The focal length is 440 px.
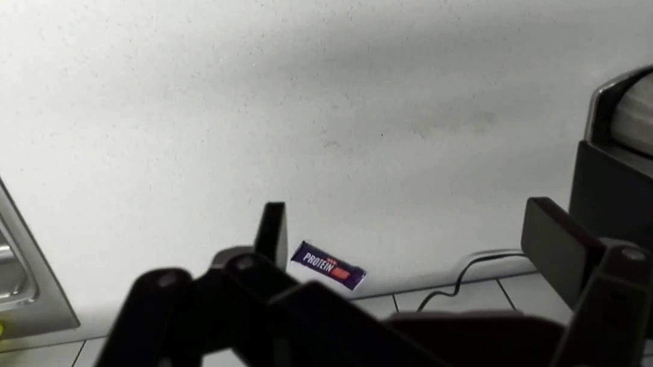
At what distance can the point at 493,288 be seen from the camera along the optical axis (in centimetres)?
84.4

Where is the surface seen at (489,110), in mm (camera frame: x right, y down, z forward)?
(255, -115, 689)

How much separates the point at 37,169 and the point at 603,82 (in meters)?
0.889

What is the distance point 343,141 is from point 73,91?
40.3 centimetres

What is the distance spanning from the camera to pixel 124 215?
73.6 cm

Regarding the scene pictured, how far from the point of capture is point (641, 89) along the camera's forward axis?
655mm

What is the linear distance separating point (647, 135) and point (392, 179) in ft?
1.217

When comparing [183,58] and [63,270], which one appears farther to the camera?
[63,270]

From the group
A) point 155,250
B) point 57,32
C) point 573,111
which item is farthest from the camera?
point 155,250

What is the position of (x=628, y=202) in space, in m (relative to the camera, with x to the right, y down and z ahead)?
(0.431, 0.027, 0.635)

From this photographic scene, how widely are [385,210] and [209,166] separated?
308mm

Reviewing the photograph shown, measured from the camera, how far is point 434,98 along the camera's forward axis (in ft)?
2.204

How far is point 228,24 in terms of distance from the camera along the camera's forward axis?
59.6cm

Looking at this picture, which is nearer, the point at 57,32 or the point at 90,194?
the point at 57,32

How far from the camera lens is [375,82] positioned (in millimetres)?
652

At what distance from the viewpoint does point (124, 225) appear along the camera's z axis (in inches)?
29.35

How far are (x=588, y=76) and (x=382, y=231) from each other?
40.8 cm

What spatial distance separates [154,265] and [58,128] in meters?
0.283

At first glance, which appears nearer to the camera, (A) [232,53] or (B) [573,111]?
(A) [232,53]

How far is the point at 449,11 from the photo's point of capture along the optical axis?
1.999ft

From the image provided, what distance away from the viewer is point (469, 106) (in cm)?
68.3

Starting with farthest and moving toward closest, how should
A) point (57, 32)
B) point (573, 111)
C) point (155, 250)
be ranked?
point (155, 250) > point (573, 111) > point (57, 32)

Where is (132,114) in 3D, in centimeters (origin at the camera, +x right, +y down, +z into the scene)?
(-28.9, -10.3, 64.9)
